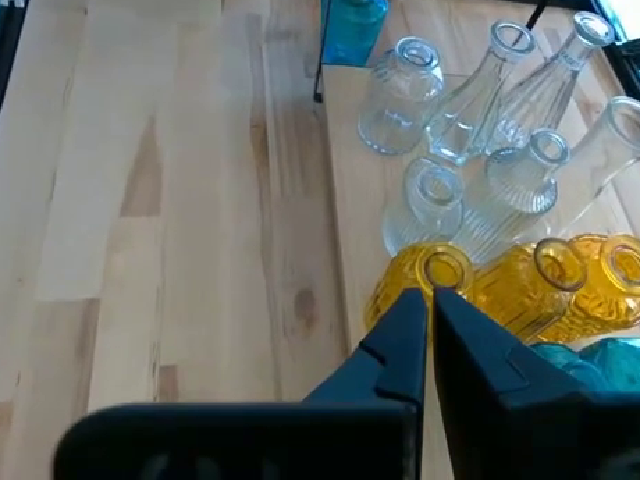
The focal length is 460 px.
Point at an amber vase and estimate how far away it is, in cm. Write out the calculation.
Location: (610, 304)
Edges: (591, 335), (623, 236)
Size in pixels = √((623 - 591)² + (335 - 236)²) = 104 px
Actual size ≈ 7.2 cm
Depth = focal length · actual size / size in pixels = 460 · 7.2 / 104 = 31.8 cm
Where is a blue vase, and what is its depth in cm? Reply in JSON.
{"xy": [359, 4], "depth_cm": 45.6}
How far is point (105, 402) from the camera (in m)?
0.315
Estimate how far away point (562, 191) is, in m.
0.336
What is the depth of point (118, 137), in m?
0.412
